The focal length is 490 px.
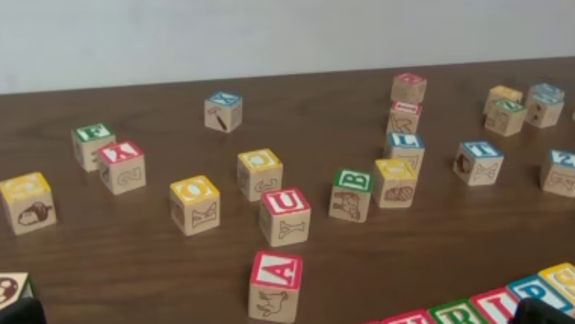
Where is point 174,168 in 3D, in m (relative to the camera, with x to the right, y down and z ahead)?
(-0.103, 0.006, 0.448)

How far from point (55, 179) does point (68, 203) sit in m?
0.04

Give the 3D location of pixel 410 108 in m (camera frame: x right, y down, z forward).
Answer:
(0.131, -0.058, 0.529)

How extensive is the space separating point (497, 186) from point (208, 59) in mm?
367

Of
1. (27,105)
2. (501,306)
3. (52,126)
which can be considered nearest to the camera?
(501,306)

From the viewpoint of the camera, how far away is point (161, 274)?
336mm

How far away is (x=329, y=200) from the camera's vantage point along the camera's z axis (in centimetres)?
42.5

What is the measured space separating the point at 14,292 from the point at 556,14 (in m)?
0.83

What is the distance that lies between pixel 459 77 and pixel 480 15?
107 mm

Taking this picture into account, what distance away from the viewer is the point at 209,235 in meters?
0.37

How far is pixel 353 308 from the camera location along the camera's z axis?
1.067ft

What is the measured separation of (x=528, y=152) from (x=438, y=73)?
225 millimetres

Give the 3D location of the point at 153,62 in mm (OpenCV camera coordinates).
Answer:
(-164, -121, 594)

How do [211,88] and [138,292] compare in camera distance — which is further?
[211,88]

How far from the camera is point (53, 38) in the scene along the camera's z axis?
541mm

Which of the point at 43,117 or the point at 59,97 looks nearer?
the point at 43,117

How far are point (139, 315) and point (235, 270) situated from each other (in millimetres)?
72

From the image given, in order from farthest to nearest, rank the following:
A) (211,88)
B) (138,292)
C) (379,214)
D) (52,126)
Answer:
(211,88) → (52,126) → (379,214) → (138,292)

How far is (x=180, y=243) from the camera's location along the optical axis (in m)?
0.36

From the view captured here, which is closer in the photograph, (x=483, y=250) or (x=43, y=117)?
(x=483, y=250)

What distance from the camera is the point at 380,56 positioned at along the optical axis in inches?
27.73

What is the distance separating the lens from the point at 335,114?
57.1 cm

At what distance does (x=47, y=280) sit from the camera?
32.2 centimetres
